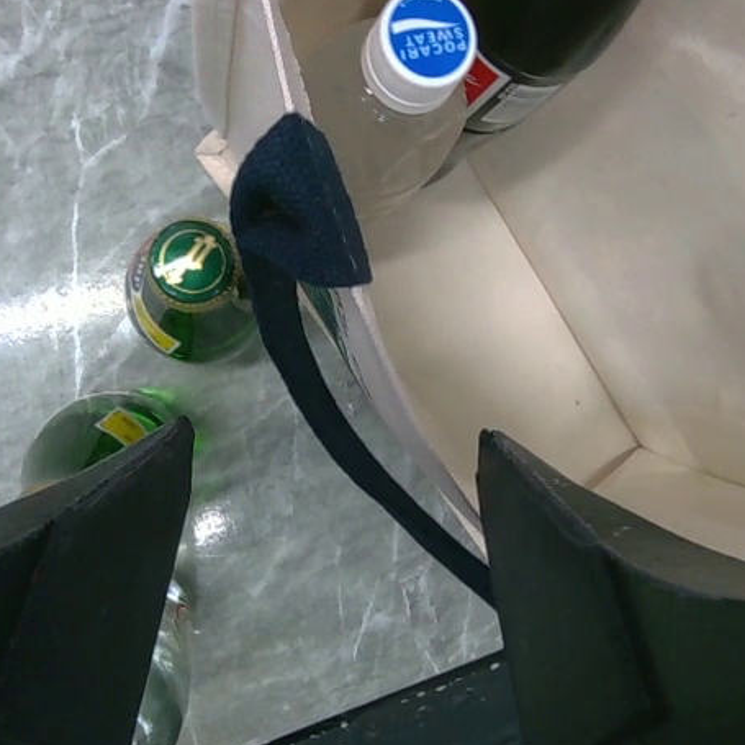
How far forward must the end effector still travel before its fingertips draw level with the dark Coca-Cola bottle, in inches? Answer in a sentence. The approach depth from the fingertips to the dark Coca-Cola bottle is about 5.3 inches.
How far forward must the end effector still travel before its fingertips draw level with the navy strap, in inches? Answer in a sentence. The approach depth from the fingertips to the navy strap is about 1.1 inches.
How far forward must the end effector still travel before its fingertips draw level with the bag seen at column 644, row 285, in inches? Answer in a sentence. The approach depth from the fingertips to the bag seen at column 644, row 285 is about 7.0 inches.
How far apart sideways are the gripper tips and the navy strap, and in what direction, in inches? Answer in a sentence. The left/right gap between the gripper fingers and the navy strap measures 0.3 inches to the left.
